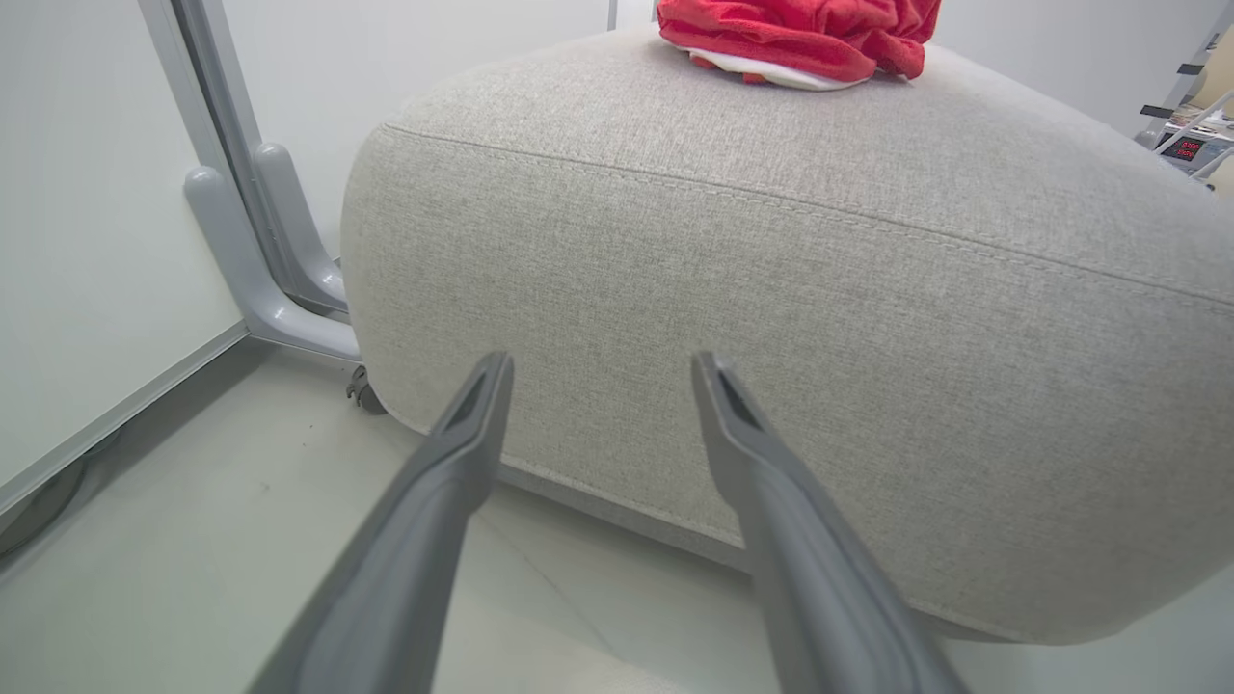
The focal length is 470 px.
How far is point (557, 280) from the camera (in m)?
0.248
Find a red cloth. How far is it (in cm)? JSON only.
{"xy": [833, 40], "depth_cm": 25.1}
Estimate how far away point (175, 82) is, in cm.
39.2
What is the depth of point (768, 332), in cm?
22.3
